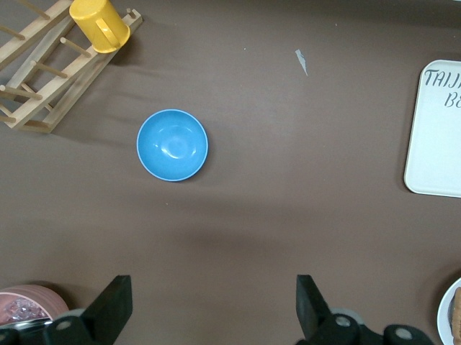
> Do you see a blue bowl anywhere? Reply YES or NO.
YES
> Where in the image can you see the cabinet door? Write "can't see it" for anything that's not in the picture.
can't see it
